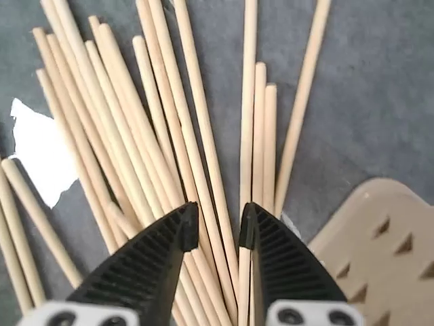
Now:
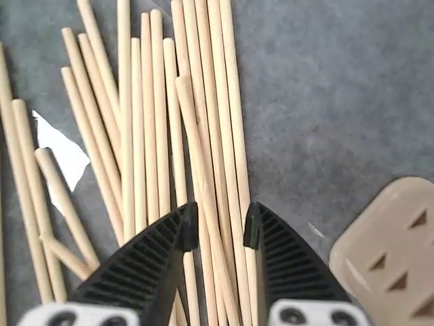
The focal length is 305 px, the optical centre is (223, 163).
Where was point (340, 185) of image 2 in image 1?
[313, 184]
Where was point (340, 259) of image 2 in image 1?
hidden
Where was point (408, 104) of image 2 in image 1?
[382, 98]
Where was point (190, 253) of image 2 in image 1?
hidden
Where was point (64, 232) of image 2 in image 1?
[38, 240]
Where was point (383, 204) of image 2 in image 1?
[356, 202]
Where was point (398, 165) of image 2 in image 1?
[373, 161]
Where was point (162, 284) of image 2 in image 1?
on the gripper
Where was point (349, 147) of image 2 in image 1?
[322, 145]
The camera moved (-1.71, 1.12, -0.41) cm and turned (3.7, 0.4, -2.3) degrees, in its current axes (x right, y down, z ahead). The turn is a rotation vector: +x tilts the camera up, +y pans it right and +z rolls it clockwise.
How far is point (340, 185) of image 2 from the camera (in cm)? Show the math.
Match in image 1: (313, 184)
Lens distortion: small
Corrected for the turn = (313, 184) rotated by (-3.7, -0.4, 2.3) degrees = (310, 207)
Parallax in x = 310 − 340 = -30 px
Pixels from centre = 310 − 223 = 87 px
Depth = (focal length × move right − pixels from centre × move ahead) ÷ parallax = (305 × (-1.71) − 87 × (-0.41)) ÷ (-30) = (-521.55 − (-35.67)) ÷ (-30) = -485.88 ÷ (-30) = 16.2 cm
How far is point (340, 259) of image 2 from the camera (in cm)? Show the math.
Match in image 1: hidden, so can't triangulate
Estimated depth ≈ 16.3 cm
